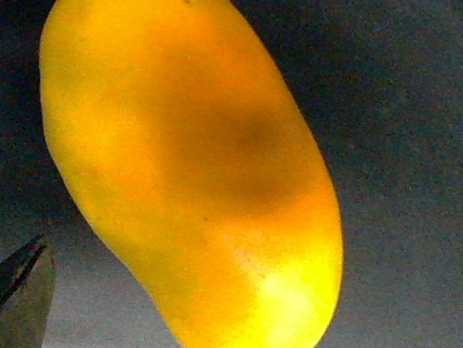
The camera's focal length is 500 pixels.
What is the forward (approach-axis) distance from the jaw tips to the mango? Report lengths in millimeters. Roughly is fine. 10 millimeters
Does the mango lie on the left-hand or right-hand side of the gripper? left
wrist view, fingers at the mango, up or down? up
